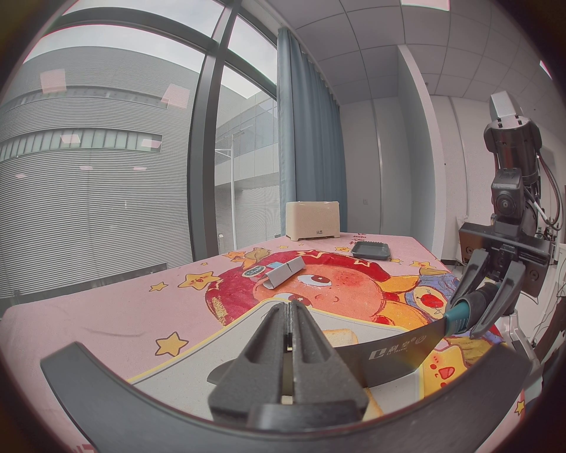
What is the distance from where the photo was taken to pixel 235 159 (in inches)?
36.68

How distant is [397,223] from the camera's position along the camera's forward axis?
233.1 cm

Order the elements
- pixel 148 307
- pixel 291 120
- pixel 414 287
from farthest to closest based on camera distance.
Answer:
pixel 291 120
pixel 414 287
pixel 148 307

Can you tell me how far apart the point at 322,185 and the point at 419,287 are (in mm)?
1592

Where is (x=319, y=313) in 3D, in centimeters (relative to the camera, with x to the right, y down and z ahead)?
(4.8, 11.2, 18.1)

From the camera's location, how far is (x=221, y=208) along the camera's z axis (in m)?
0.873

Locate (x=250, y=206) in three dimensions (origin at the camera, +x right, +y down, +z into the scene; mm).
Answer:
(-230, -141, 1072)

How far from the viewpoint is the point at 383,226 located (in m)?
2.465

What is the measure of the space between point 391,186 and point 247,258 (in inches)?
111.55

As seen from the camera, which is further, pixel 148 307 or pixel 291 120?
pixel 291 120

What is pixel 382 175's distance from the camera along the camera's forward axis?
7.715 feet

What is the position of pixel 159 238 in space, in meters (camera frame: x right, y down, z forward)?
(-0.588, 0.060, 0.616)

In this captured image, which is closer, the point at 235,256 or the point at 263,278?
the point at 263,278

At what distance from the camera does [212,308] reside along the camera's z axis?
0.192 meters

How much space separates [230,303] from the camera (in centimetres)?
20.9

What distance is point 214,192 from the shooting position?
68.9 centimetres

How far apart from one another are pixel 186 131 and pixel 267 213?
796 millimetres

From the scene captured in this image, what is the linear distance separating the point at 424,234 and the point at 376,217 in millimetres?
1014

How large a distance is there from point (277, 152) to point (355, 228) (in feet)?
7.118

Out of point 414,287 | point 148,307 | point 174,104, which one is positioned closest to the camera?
point 148,307

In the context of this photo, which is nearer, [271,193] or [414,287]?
[414,287]

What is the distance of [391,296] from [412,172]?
2.796m

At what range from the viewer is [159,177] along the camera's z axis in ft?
1.948
